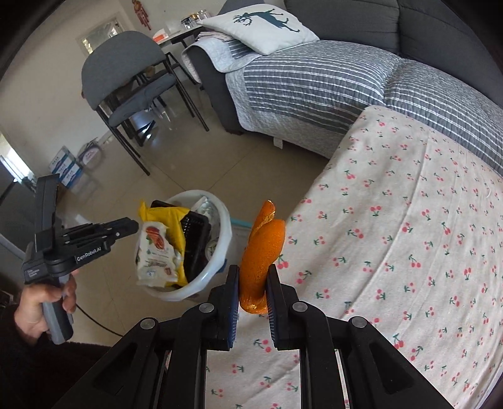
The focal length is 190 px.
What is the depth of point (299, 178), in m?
0.669
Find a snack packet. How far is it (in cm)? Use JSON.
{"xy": [156, 251], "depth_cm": 24.5}
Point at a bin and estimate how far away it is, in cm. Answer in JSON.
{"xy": [226, 226], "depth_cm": 25.8}
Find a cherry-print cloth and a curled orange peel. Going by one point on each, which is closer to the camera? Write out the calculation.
Cherry-print cloth: pixel (393, 251), depth ≈ 16.6 cm
Curled orange peel: pixel (262, 251), depth ≈ 11.1 cm
Comparison: 11.1 < 16.6
Closer: curled orange peel
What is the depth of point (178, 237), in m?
0.252
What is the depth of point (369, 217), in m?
0.195
